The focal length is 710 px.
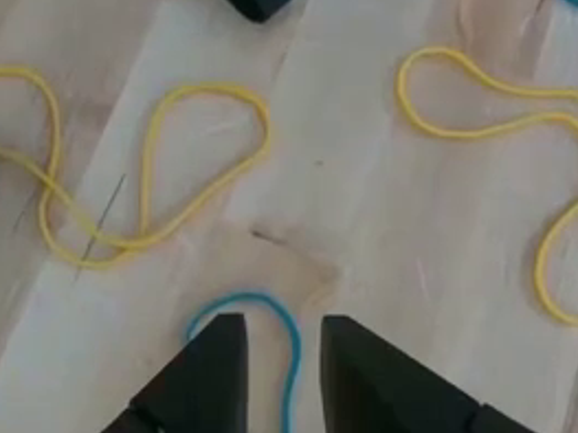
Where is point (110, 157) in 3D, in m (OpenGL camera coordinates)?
(-0.058, 0.019, -0.228)

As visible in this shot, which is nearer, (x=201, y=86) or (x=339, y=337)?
(x=339, y=337)

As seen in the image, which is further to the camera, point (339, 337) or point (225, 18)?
point (225, 18)

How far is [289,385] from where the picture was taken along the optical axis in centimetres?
22.5

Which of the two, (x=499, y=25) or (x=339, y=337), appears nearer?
(x=339, y=337)

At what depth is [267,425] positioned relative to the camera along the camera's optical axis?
22.1cm

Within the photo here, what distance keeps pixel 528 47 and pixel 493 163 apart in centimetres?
4.9

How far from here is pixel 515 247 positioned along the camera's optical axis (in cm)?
25.3

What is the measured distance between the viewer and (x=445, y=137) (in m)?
0.256

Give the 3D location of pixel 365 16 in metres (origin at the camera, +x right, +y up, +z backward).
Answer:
(0.027, 0.071, -0.260)

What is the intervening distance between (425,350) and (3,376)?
13.3 centimetres

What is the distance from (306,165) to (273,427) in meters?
0.086

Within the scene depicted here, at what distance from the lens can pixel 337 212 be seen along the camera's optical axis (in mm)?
242

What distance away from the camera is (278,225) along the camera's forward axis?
236 mm

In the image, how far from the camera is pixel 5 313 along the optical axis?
210 millimetres

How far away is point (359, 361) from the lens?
90 millimetres

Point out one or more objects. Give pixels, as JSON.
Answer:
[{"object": "teal band", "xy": [269, 423]}]

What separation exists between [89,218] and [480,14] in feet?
0.526
